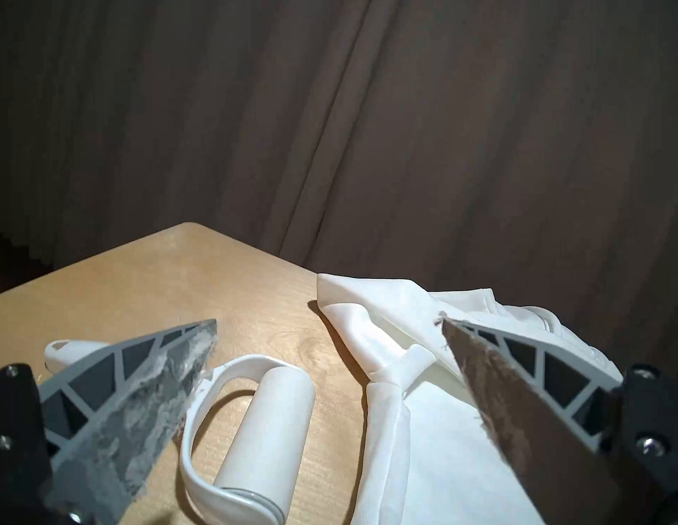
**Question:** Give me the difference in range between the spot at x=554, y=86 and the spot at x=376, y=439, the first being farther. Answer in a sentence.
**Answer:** Depth-wise, the spot at x=554, y=86 exceeds the spot at x=376, y=439 by 62.2 centimeters.

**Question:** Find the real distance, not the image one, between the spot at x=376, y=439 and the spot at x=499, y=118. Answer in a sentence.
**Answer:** The straight-line distance between the spot at x=376, y=439 and the spot at x=499, y=118 is 95.6 centimeters.

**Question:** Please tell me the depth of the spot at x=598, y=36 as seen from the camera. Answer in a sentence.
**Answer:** The depth of the spot at x=598, y=36 is 79.2 centimeters.

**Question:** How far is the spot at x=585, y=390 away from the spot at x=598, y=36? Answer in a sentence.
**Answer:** The distance from the spot at x=585, y=390 to the spot at x=598, y=36 is 121.5 centimeters.

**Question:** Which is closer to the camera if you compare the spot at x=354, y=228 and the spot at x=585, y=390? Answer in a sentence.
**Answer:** Comparing the spot at x=354, y=228 with the spot at x=585, y=390, the nearer to the camera is the spot at x=585, y=390.

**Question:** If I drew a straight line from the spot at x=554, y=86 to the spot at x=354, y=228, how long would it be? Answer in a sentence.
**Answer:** The actual distance between the spot at x=554, y=86 and the spot at x=354, y=228 is close to 72.4 centimeters.

